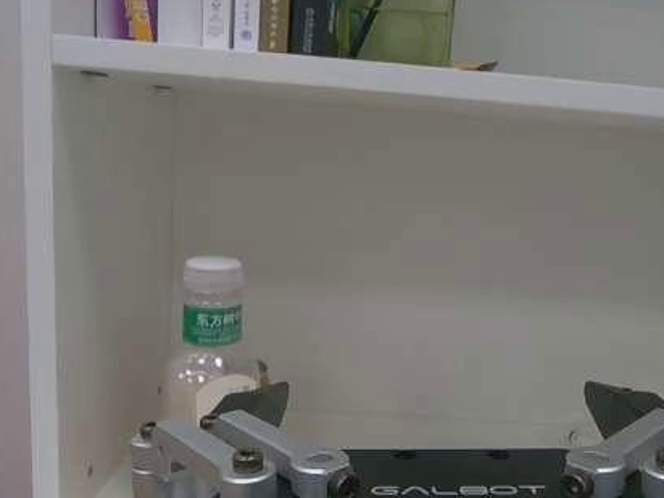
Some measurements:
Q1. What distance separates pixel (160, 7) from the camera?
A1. Approximately 45.6 centimeters

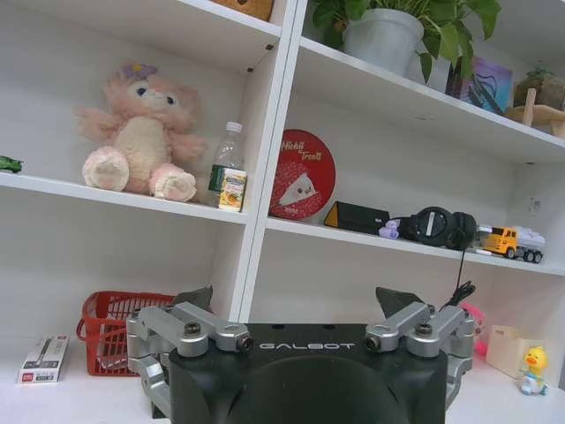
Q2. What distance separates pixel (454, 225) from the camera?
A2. Approximately 83.8 centimeters

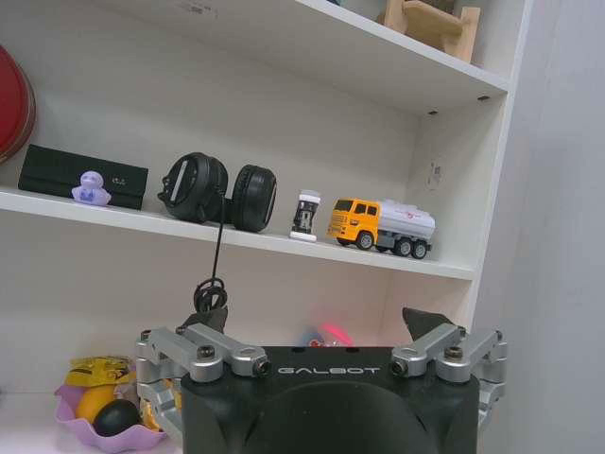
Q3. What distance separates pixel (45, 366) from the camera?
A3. Approximately 63.8 centimeters

